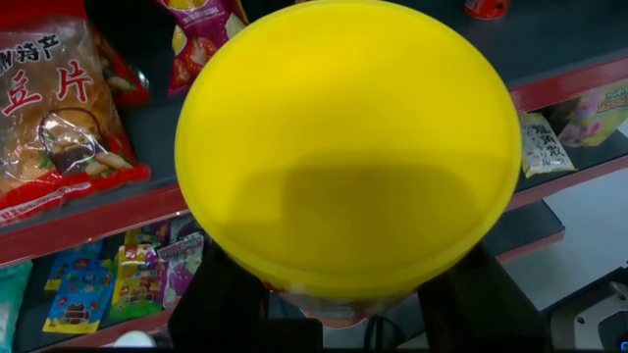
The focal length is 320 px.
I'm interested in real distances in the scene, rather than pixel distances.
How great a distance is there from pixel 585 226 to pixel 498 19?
1.194m

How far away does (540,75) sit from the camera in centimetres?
40.1

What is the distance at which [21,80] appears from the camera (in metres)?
0.348

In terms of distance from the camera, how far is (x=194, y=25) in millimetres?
421

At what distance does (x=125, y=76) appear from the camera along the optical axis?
0.451 metres

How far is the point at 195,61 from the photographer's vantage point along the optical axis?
1.433ft

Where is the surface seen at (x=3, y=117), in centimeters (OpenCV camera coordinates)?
(-34.0, -7.2, 34.4)

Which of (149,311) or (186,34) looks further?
(149,311)

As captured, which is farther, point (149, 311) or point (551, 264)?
point (551, 264)

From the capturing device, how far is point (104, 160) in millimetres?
350

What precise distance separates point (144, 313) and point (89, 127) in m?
0.487

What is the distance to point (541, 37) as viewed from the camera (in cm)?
47.1

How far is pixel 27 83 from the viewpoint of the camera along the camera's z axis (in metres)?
0.347

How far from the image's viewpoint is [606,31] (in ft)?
1.550

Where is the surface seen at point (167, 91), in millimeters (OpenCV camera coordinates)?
(-219, -135, 470)

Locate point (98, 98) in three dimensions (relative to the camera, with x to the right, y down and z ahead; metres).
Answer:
(-0.256, -0.100, 0.373)

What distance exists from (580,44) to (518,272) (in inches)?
38.43

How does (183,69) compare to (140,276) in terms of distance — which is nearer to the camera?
(183,69)

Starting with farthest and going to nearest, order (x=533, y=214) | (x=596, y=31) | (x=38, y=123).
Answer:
1. (x=533, y=214)
2. (x=596, y=31)
3. (x=38, y=123)

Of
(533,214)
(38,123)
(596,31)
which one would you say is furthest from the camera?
(533,214)

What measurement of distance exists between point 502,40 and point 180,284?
762mm

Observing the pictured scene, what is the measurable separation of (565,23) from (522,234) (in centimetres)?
87.4

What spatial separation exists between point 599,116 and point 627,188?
2.879 ft
